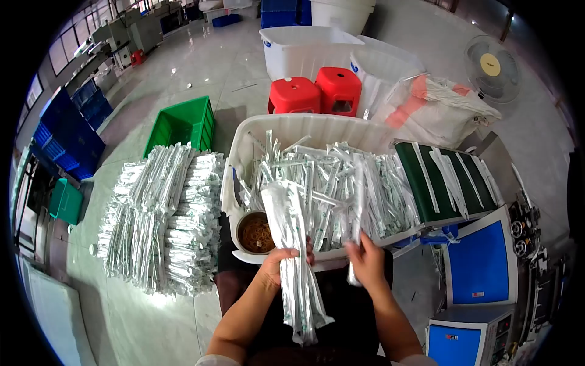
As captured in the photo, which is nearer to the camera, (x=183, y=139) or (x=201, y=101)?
(x=201, y=101)

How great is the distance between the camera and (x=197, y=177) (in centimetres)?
61.0

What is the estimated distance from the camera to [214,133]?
1135mm

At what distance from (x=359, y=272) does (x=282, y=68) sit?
1.41m

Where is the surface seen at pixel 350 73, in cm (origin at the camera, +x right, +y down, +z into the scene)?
(35.1, -79.1, 100.0)

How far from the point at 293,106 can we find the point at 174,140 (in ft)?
3.02

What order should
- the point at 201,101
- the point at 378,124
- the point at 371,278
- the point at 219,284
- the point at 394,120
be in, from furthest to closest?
1. the point at 201,101
2. the point at 394,120
3. the point at 378,124
4. the point at 219,284
5. the point at 371,278

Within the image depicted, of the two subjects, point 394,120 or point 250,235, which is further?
point 394,120

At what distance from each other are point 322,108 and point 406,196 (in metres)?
0.76

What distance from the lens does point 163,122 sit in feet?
3.31

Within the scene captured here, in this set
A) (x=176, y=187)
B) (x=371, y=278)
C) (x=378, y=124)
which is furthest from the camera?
(x=378, y=124)

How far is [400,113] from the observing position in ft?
2.55

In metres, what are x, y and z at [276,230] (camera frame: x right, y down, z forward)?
(-0.038, 0.068, 0.353)

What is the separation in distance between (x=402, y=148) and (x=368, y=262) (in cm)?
50.6

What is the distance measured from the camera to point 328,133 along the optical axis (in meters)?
0.76

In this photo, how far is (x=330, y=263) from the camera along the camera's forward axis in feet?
2.89

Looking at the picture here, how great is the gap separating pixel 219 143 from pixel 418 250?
1.40 metres

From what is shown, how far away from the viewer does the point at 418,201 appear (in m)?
0.51

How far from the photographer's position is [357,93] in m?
1.03

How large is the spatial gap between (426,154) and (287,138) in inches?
22.79

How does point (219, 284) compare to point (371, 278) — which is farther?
point (219, 284)

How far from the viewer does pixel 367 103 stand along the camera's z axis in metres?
1.08

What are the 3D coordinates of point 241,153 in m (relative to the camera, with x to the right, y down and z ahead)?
(-0.200, -0.150, 0.649)
